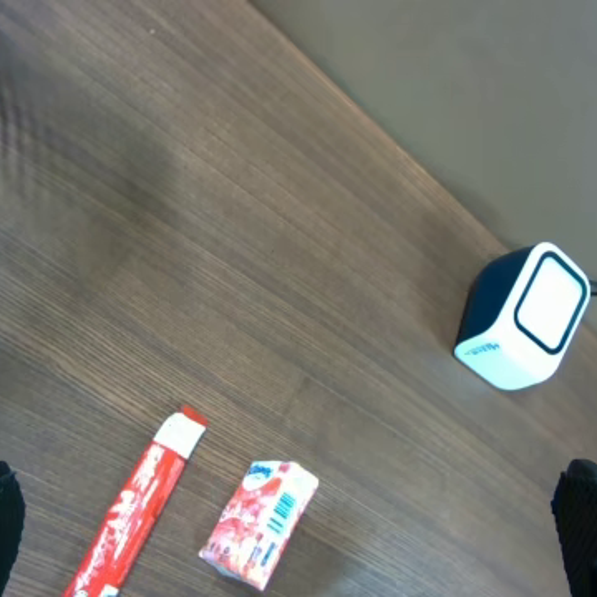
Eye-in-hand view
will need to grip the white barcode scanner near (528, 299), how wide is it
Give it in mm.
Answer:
101
